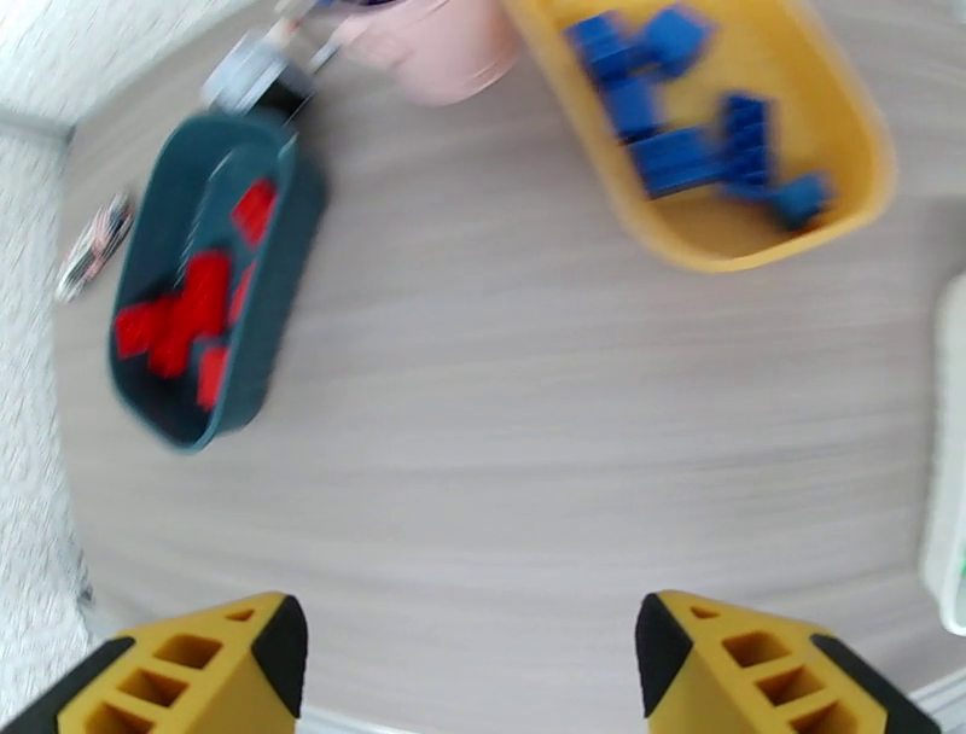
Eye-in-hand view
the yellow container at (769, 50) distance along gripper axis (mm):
248
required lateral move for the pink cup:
left
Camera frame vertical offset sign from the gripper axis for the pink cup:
up
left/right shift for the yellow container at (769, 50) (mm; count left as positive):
-189
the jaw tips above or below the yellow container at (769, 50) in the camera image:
below
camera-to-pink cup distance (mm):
248
